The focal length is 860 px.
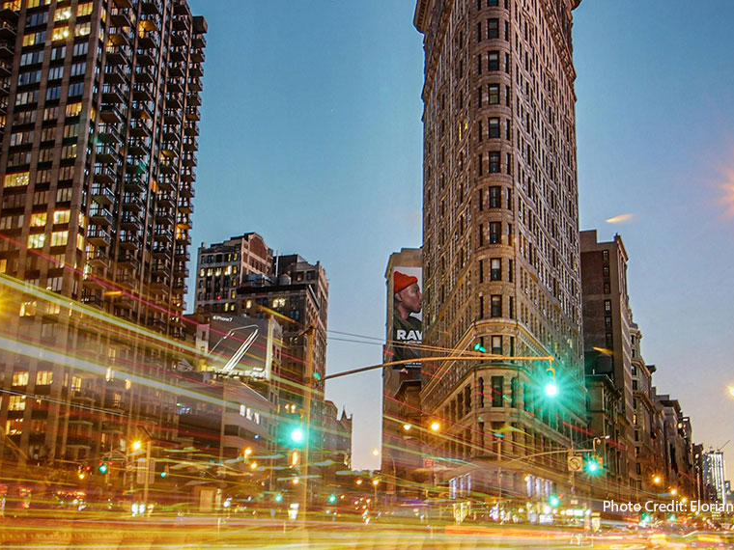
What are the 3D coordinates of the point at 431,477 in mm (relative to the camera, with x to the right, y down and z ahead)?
(3738, 11800, 49921)

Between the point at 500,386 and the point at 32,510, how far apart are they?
161ft

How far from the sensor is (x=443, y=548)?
31103 mm

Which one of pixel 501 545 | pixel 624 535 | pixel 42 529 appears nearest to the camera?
pixel 42 529

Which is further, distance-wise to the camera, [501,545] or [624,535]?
[624,535]

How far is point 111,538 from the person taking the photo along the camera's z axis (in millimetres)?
30949

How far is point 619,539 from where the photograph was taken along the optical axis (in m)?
51.7

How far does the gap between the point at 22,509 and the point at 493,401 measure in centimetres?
4519

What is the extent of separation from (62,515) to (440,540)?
19.7 m

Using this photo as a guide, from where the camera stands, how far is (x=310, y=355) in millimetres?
22241

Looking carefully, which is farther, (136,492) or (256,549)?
(136,492)

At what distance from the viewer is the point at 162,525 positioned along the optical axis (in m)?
36.2

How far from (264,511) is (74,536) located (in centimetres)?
4555

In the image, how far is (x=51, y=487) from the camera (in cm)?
7727

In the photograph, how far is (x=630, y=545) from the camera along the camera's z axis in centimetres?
4631

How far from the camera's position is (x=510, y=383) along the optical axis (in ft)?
262

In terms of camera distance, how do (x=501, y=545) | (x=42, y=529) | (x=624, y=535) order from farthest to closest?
(x=624, y=535), (x=501, y=545), (x=42, y=529)

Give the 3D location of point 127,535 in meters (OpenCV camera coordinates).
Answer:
(-8.93, 9.69, 31.67)

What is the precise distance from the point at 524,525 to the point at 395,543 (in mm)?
23907

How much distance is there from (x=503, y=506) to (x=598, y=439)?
107 ft

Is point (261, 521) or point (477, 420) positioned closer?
point (261, 521)

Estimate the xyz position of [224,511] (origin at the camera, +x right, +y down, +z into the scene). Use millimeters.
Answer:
(-11171, 18618, 66916)

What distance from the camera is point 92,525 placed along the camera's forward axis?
3413cm
